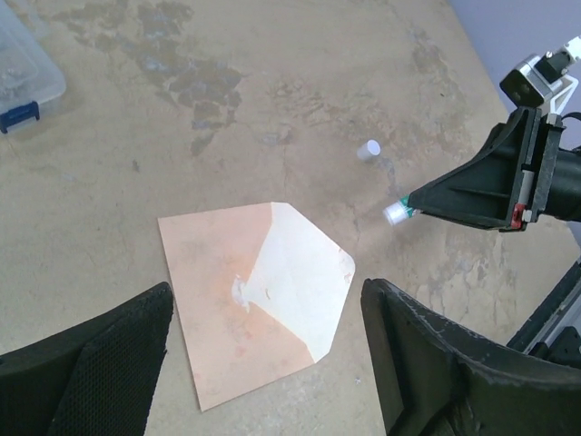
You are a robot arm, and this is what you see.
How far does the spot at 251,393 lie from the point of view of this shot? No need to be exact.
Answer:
33 cm.
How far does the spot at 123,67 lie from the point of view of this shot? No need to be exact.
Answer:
36 cm.
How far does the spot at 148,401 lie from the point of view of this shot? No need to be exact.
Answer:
11 cm.
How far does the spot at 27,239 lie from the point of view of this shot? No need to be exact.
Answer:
29 cm.
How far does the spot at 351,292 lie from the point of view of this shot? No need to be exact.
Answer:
41 cm.
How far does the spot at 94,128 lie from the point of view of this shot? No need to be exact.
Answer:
33 cm.
